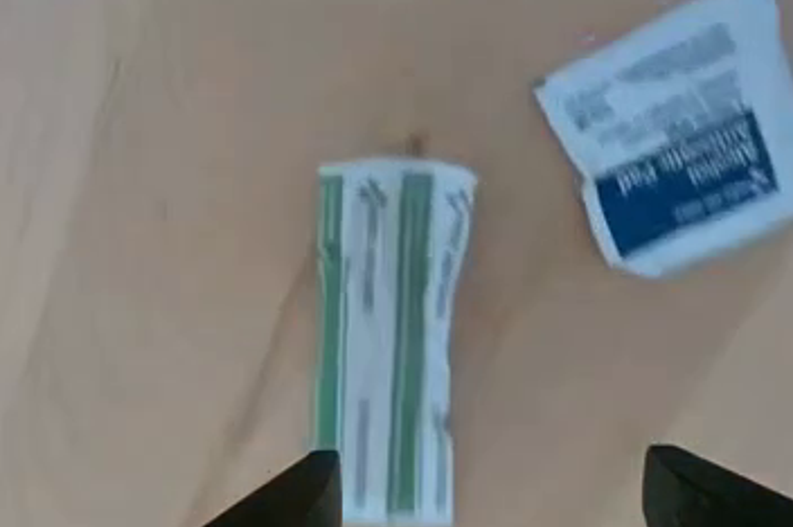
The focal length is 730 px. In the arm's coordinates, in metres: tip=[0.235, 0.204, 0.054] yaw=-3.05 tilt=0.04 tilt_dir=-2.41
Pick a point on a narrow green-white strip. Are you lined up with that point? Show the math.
Narrow green-white strip: at (395, 343)
Spot straight below the gripper: (458, 346)
Error right in the picture: about -0.015 m
Error up in the picture: about 0.000 m
Picture right, in the arm's axes = (cos(yaw), sin(yaw)) = (cos(-3.05), sin(-3.05)) = (-0.996, -0.091)
Picture up, in the arm's axes = (-sin(yaw), cos(yaw)) = (0.091, -0.996)
Move = error right * picture right + error up * picture up = -0.015 * (-0.996, -0.091) + 0.000 * (0.091, -0.996) = (0.015, 0.001) m
New position = tip + move = (0.235, 0.204) + (0.015, 0.001) = (0.250, 0.205) m
Distance to move = sqrt(0.015^2 + 0.001^2) = 0.015 m
Lined up (within 0.02 m)? 0.015 < 0.02, so yes
